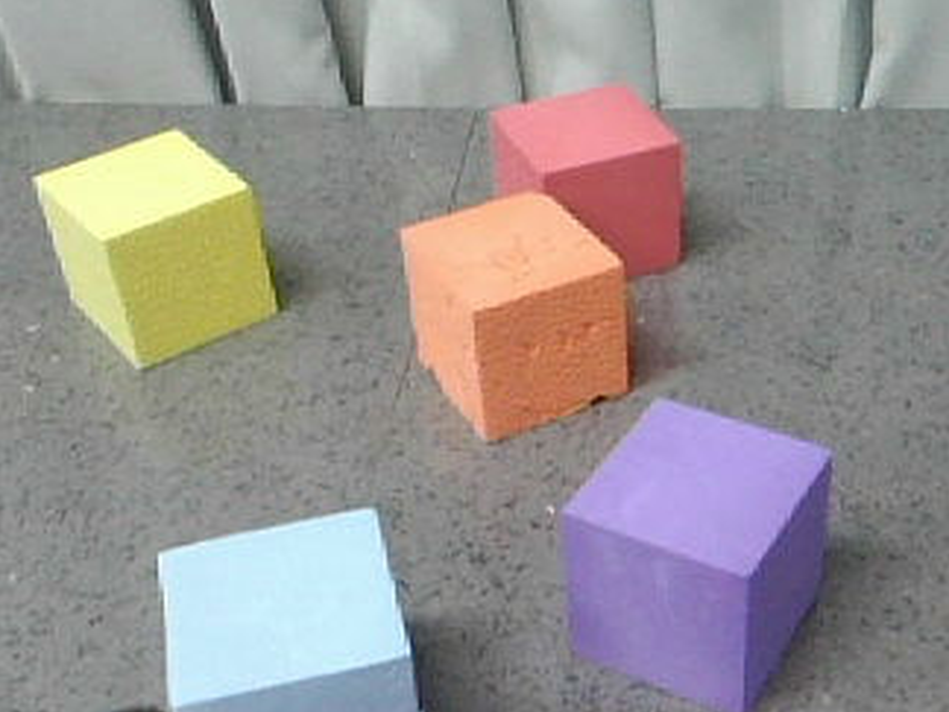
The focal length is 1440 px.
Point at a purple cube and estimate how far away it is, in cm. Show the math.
Location: (692, 534)
Endpoints: (640, 676), (742, 423)
Span in the image = √((742 - 640)² + (676 - 423)²) = 273 px
Actual span ≈ 8.2 cm
Distance = focal length · actual span / span in the image = 1440 · 8.2 / 273 = 43.3 cm
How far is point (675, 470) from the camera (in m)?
0.42
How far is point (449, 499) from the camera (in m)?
0.50
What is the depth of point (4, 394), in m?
0.55
